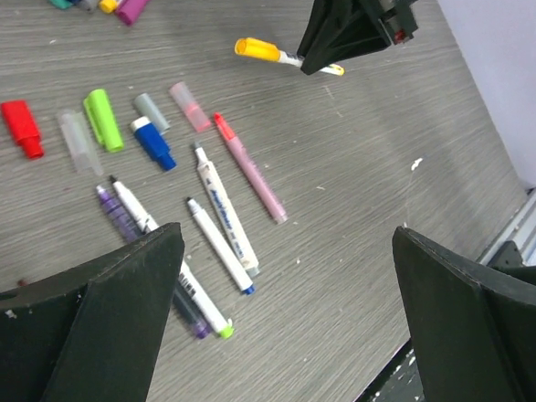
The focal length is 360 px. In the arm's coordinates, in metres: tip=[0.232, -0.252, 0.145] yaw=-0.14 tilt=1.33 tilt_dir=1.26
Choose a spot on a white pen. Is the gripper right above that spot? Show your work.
White pen: at (212, 182)
Where the gripper would land: (185, 273)
Offset right in the picture ≈ 0.012 m
Offset up in the picture ≈ 0.068 m
Picture right, in the arm's axes = (cos(yaw), sin(yaw)) = (cos(-0.14), sin(-0.14)) = (0.990, -0.140)
Picture up, in the arm's axes = (-sin(yaw), cos(yaw)) = (0.140, 0.990)
Move = offset right × picture right + offset up × picture up = 0.012 × (0.990, -0.140) + 0.068 × (0.140, 0.990) = (0.021, 0.066) m
Goal = tip + move = (0.232, -0.252) + (0.021, 0.066) = (0.253, -0.186) m
Length of the move = √(0.021² + 0.066²) = 0.069 m
Lined up (within 0.02 m)? 0.069 ≥ 0.02, so no
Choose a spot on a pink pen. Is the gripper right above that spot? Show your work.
Pink pen: at (236, 147)
Where the gripper would land: (185, 273)
Offset right in the picture ≈ 0.029 m
Offset up in the picture ≈ 0.104 m
Picture right, in the arm's axes = (cos(yaw), sin(yaw)) = (cos(-0.14), sin(-0.14)) = (0.990, -0.140)
Picture up, in the arm's axes = (-sin(yaw), cos(yaw)) = (0.140, 0.990)
Move = offset right × picture right + offset up × picture up = 0.029 × (0.990, -0.140) + 0.104 × (0.140, 0.990) = (0.043, 0.099) m
Goal = tip + move = (0.232, -0.252) + (0.043, 0.099) = (0.275, -0.153) m
Length of the move = √(0.043² + 0.099²) = 0.108 m
Lined up (within 0.02 m)? 0.108 ≥ 0.02, so no
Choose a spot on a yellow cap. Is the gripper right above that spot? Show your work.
Yellow cap: at (248, 47)
Where the gripper would land: (185, 273)
Offset right in the picture ≈ 0.011 m
Offset up in the picture ≈ 0.164 m
Picture right, in the arm's axes = (cos(yaw), sin(yaw)) = (cos(-0.14), sin(-0.14)) = (0.990, -0.140)
Picture up, in the arm's axes = (-sin(yaw), cos(yaw)) = (0.140, 0.990)
Move = offset right × picture right + offset up × picture up = 0.011 × (0.990, -0.140) + 0.164 × (0.140, 0.990) = (0.034, 0.161) m
Goal = tip + move = (0.232, -0.252) + (0.034, 0.161) = (0.266, -0.091) m
Length of the move = √(0.034² + 0.161²) = 0.165 m
Lined up (within 0.02 m)? 0.165 ≥ 0.02, so no
